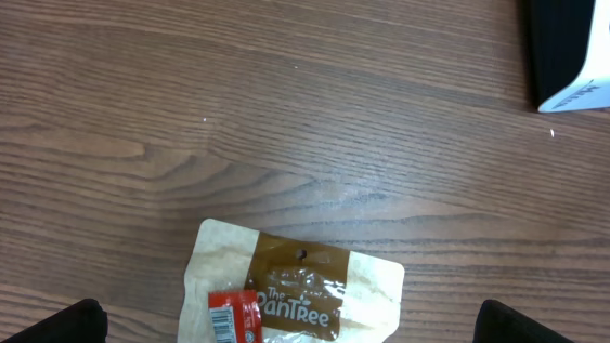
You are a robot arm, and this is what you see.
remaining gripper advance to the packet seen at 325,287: 122 mm
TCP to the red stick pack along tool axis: 102 mm
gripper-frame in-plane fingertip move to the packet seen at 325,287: right by 29 mm, then down by 93 mm
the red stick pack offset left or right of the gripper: left by 33 mm
